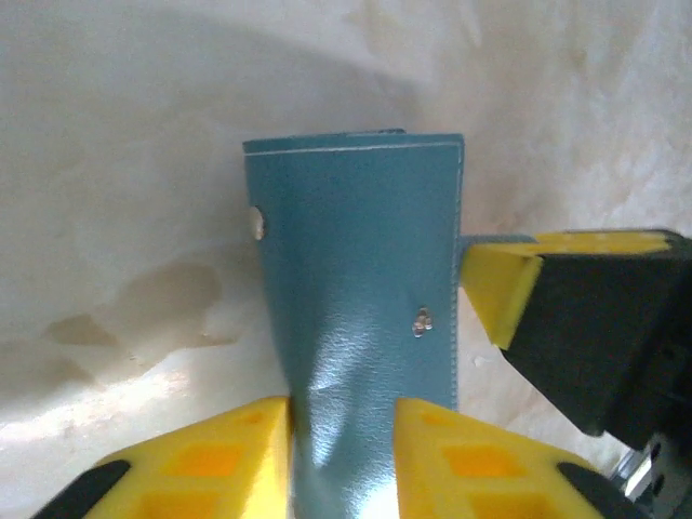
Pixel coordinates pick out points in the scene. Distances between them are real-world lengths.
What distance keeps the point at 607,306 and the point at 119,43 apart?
135mm

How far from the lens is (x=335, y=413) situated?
10.1 centimetres

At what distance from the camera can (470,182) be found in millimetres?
171

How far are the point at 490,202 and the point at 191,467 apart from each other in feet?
0.51

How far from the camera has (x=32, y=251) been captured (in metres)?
0.09

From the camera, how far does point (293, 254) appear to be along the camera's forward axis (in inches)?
3.79

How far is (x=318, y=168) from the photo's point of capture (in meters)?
0.09

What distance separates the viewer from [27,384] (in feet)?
0.30

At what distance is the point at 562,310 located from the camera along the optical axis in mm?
124

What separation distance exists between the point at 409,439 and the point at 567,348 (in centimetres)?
7.4

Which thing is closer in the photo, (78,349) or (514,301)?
(78,349)

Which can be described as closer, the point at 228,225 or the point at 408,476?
the point at 408,476

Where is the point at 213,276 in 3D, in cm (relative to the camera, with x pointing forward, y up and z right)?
(11.3, -0.3, -3.3)

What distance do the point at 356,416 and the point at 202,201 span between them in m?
0.07

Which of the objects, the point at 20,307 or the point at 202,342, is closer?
the point at 20,307

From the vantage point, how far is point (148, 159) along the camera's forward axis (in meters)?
0.10

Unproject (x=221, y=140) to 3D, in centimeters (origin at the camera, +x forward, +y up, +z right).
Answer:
(10.5, 3.1, -2.9)
